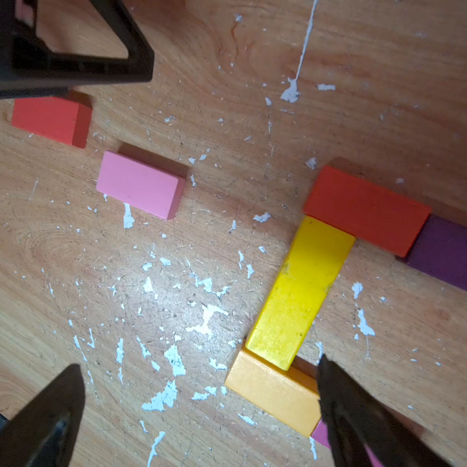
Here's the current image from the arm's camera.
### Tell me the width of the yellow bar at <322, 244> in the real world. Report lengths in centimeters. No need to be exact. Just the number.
3

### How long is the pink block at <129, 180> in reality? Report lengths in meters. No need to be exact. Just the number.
0.06

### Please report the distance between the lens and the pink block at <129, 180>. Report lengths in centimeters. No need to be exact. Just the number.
19

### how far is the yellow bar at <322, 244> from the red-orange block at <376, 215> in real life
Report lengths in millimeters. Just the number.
32

